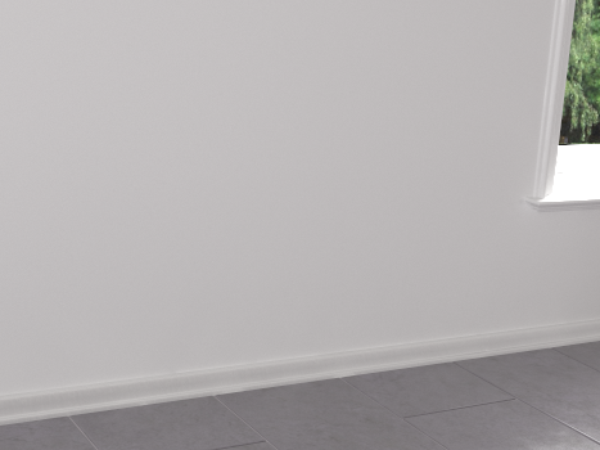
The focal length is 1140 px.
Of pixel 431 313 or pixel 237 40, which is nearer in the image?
pixel 237 40

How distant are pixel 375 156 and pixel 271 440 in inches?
25.5

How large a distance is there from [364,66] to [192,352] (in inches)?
27.0

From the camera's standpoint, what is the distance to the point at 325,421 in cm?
226

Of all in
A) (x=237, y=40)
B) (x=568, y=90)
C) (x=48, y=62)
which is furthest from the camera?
(x=568, y=90)

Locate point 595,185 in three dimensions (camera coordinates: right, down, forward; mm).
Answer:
(755, -100, 2896)

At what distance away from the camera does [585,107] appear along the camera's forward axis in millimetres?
3071

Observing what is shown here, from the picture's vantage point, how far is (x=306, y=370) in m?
2.46

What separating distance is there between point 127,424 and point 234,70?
0.70 m

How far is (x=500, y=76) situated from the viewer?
255cm

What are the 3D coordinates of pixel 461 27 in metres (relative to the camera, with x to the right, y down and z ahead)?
(0.35, -0.43, 2.46)

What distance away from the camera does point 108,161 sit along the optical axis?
2.13m

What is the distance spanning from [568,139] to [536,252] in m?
0.48

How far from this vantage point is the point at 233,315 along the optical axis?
7.70 ft

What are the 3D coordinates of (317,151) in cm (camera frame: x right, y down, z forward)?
(4, -15, 235)

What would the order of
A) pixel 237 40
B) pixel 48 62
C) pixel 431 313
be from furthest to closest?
1. pixel 431 313
2. pixel 237 40
3. pixel 48 62

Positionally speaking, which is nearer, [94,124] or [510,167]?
[94,124]

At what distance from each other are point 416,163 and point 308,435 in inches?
25.8

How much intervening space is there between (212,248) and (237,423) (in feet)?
1.13

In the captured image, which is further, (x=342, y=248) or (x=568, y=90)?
(x=568, y=90)

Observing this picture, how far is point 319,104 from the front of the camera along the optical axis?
2.33 metres

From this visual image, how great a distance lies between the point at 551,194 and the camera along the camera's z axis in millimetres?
2732

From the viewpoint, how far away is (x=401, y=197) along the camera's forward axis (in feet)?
8.17
